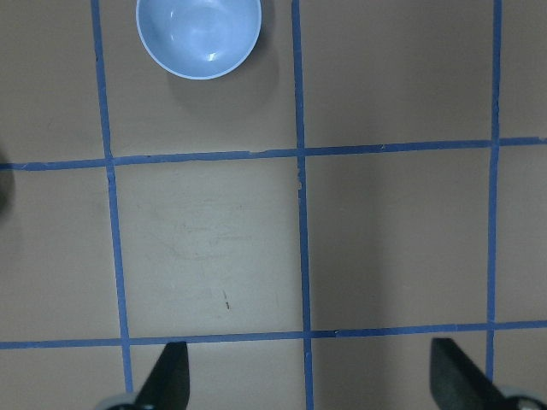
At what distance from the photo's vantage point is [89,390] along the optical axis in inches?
21.19

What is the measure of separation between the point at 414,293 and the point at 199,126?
0.350 m

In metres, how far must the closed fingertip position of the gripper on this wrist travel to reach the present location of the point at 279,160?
0.358

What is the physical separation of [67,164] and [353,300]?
40.7 centimetres

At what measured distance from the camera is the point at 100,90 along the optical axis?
0.490 m

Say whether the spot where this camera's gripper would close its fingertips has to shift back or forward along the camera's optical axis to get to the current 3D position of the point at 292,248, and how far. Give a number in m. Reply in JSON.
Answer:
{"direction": "forward", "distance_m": 0.352}

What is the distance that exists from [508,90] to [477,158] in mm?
90

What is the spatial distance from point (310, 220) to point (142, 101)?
0.847 ft

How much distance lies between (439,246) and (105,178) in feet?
1.430

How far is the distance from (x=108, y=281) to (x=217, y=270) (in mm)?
145

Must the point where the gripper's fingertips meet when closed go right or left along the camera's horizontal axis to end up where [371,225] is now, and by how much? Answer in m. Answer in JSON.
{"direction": "right", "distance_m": 0.110}

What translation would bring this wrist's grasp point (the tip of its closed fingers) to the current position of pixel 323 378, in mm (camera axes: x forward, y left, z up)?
(373, -52, -174)

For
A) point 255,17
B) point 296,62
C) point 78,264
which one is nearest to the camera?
point 255,17

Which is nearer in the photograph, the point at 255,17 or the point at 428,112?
the point at 255,17

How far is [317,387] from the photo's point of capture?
0.535 meters

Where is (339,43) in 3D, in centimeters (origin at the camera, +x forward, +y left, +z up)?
(48.1, -7.8, 19.8)

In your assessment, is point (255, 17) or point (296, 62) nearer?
point (255, 17)

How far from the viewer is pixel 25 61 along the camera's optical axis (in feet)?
1.598

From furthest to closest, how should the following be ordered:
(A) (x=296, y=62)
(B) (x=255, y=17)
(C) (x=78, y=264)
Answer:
1. (C) (x=78, y=264)
2. (A) (x=296, y=62)
3. (B) (x=255, y=17)

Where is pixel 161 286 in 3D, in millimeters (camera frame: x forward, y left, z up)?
(520, 149, -105)

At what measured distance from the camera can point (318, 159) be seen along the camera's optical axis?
1.634 ft

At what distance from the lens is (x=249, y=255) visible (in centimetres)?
51.4

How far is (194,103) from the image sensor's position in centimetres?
49.2

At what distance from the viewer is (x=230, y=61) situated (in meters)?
0.470

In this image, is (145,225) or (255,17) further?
(145,225)

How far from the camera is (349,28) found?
479 millimetres

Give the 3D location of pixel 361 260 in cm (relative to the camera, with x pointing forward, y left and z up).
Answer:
(51.3, -11.0, -6.9)
